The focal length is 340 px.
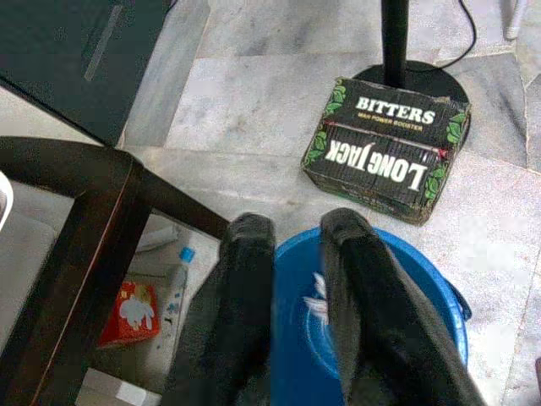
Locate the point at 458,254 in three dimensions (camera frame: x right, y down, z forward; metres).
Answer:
(0.337, 0.096, 0.615)

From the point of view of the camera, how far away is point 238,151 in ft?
2.705

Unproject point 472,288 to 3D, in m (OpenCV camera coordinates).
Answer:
(0.348, 0.153, 0.592)

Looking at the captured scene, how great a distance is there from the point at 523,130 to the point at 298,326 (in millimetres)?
550

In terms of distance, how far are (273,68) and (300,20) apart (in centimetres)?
14.8

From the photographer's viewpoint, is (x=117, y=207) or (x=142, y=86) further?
(x=142, y=86)

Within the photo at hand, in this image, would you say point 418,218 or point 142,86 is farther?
point 142,86

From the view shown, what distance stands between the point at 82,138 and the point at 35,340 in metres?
0.645

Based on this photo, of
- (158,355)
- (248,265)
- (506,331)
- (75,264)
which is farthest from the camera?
(158,355)

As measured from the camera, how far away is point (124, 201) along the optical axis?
0.361 m

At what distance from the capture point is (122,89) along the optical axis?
93.0 cm

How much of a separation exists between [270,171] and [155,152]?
1.083 ft

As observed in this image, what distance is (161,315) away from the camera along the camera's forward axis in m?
0.746

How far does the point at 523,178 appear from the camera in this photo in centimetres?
61.7

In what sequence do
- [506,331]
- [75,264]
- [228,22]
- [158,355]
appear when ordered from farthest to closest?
1. [228,22]
2. [158,355]
3. [506,331]
4. [75,264]

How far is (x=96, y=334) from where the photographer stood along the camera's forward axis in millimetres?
371

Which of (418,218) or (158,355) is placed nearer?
(418,218)

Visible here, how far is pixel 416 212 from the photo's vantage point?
0.551 metres

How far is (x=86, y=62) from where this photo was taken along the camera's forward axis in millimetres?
825

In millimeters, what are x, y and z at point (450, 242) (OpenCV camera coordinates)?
(327, 76, 624)

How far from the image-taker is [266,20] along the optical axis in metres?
0.915

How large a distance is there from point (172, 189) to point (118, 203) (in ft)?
0.306

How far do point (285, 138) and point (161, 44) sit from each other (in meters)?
0.521
